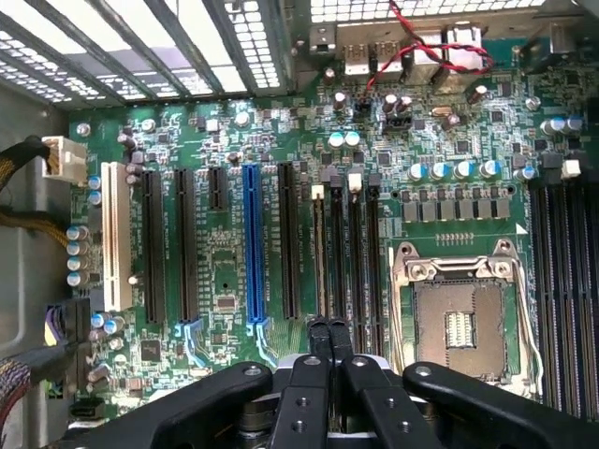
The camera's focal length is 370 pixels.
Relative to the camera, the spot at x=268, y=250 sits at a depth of 0.220 metres.
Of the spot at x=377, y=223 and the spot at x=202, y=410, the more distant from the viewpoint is the spot at x=377, y=223.
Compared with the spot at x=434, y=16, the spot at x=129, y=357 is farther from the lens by 0.041 metres.
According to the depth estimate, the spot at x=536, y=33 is 0.198 metres from the camera.
